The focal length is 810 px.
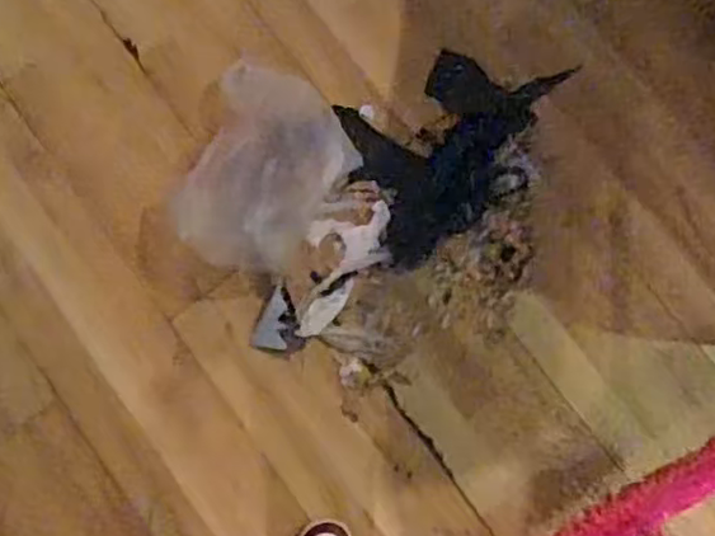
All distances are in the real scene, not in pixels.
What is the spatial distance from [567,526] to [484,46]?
72.5 cm

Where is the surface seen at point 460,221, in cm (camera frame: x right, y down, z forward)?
(15.5, -7.1, 125.4)

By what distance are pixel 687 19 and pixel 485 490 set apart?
79.2cm

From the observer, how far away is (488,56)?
4.278ft

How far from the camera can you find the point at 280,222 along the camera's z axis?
120.9 centimetres

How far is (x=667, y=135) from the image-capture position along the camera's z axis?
1283 millimetres

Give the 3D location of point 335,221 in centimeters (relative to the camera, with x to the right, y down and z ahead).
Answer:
(-3.4, -7.1, 123.1)

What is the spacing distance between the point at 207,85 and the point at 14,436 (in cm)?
64.8

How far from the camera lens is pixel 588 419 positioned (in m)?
1.25

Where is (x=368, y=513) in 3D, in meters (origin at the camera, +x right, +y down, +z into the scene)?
(0.015, 0.357, 1.206)

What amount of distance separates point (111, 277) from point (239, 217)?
249mm

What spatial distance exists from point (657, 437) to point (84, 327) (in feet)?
2.92

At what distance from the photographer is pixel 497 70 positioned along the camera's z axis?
51.28 inches

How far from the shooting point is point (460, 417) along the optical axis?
1.24 metres

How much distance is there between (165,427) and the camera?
1264 millimetres

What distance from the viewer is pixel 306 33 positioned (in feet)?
4.26

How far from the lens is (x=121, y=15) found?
129.8 centimetres

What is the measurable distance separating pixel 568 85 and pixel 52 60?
0.84 meters
